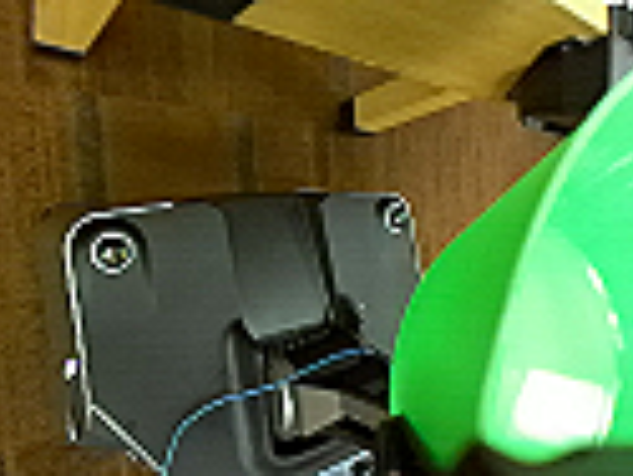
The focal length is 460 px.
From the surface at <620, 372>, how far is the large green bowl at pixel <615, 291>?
3.3 cm
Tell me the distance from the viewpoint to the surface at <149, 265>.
65.0 cm
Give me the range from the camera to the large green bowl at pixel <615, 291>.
17.9 cm
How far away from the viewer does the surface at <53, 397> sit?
83.5 cm
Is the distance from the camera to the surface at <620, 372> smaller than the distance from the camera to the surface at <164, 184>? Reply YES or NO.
YES
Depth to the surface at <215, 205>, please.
74.5 cm
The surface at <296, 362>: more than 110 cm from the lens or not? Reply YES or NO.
NO
